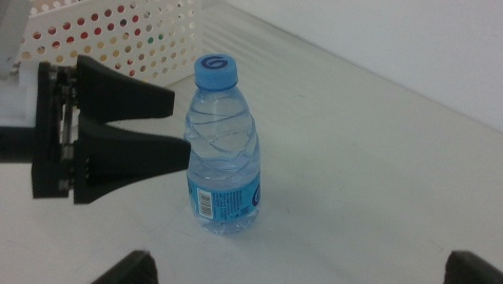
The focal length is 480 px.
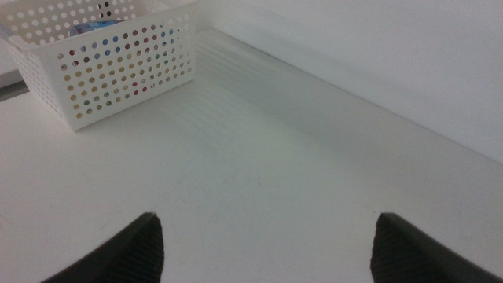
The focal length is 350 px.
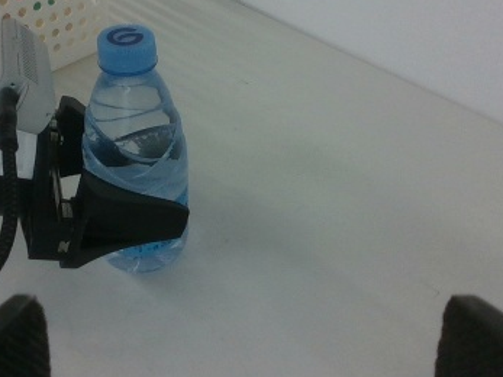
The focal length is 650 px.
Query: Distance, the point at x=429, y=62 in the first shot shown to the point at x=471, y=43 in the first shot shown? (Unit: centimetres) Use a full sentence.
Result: A straight line from the point at x=429, y=62 in the first shot shown to the point at x=471, y=43 in the first shot shown would be 6.1 centimetres long.
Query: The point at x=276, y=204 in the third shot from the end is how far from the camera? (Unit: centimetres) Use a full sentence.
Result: The point at x=276, y=204 in the third shot from the end sits 46.6 centimetres from the camera.
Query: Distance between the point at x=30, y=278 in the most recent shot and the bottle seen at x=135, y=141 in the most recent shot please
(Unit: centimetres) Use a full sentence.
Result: The vector from the point at x=30, y=278 in the most recent shot to the bottle seen at x=135, y=141 in the most recent shot has a length of 13.0 centimetres.
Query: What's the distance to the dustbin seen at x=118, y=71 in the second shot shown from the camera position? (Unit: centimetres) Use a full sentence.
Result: Relative to the camera, the dustbin seen at x=118, y=71 in the second shot shown sits at a depth of 52.4 centimetres.
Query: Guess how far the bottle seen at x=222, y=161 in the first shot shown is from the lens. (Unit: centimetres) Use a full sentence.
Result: Relative to the camera, the bottle seen at x=222, y=161 in the first shot shown sits at a depth of 37.7 centimetres.
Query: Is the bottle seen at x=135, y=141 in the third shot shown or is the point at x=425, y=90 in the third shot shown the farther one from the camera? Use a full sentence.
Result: For the bottle seen at x=135, y=141 in the third shot shown versus the point at x=425, y=90 in the third shot shown, the deeper object is the point at x=425, y=90 in the third shot shown.
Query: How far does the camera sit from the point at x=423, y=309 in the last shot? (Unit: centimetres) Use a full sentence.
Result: From the lens, the point at x=423, y=309 in the last shot is about 43.5 centimetres away.
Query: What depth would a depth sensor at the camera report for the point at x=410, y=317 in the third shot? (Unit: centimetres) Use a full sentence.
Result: The range from the camera to the point at x=410, y=317 in the third shot is 42.8 centimetres.
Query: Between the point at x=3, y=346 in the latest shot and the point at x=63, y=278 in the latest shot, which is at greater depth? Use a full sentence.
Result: Of the point at x=3, y=346 in the latest shot and the point at x=63, y=278 in the latest shot, the one sitting further away is the point at x=63, y=278 in the latest shot.
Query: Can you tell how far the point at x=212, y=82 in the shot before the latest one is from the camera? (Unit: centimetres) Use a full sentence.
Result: The camera depth at the point at x=212, y=82 in the shot before the latest one is 66.1 centimetres.
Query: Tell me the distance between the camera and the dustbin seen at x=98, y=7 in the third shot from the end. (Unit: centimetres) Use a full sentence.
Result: The dustbin seen at x=98, y=7 in the third shot from the end is at a depth of 49.6 centimetres.
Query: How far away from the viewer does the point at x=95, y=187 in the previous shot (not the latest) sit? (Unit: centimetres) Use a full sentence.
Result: From the lens, the point at x=95, y=187 in the previous shot (not the latest) is about 44.5 centimetres away.
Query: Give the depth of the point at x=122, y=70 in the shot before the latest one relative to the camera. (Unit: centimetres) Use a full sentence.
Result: The camera depth at the point at x=122, y=70 in the shot before the latest one is 53.1 centimetres.
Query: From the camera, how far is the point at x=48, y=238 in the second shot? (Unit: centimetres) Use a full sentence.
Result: The estimated depth of the point at x=48, y=238 in the second shot from the camera is 38.5 centimetres.
